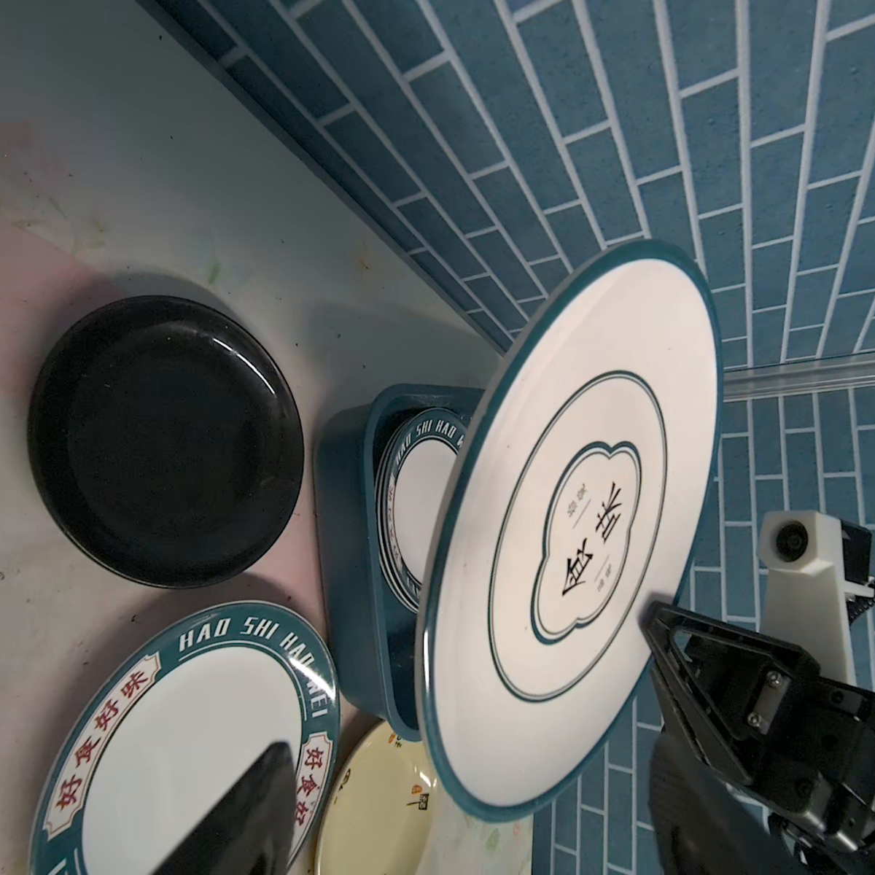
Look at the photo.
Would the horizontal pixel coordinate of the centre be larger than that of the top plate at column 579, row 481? no
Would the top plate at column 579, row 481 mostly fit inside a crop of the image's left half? no
